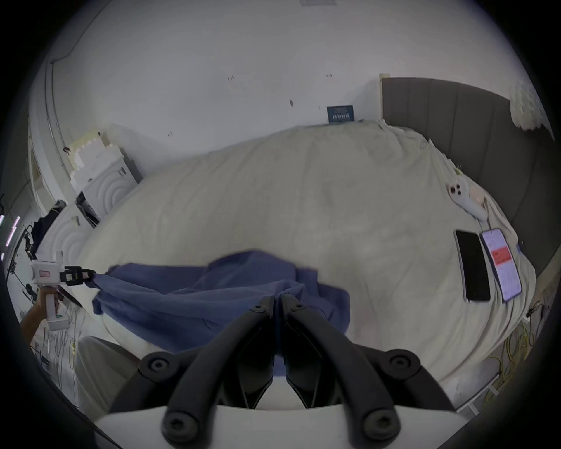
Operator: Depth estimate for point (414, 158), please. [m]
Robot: around 0.387m
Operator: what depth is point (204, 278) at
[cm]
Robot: around 27.6cm
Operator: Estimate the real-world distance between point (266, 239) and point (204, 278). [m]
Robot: around 0.140m
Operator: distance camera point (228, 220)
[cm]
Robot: around 39.3cm
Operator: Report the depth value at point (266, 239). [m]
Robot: around 0.324m
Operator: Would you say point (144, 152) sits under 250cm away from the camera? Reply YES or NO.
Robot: YES
